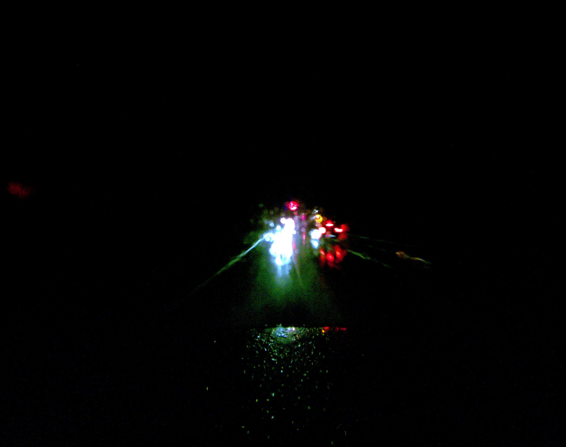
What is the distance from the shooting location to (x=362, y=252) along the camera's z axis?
10.4m

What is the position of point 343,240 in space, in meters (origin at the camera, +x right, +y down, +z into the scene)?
(4.29, 1.04, 14.31)

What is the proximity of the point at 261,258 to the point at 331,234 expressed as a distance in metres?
6.84

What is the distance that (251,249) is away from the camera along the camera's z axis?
12243mm

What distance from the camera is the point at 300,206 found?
228 feet

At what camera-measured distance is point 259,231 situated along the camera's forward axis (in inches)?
1234

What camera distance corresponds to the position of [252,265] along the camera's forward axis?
7.87m

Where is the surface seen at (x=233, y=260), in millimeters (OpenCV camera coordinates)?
(-2193, 1500, 8572)

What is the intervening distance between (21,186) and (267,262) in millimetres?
6806

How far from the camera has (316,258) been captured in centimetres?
884

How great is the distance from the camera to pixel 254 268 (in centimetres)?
733

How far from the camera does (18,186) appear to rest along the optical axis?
4525mm

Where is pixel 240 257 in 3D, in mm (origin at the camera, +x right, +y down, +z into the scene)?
(-2086, 1481, 9394)

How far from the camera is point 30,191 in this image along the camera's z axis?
4.56m
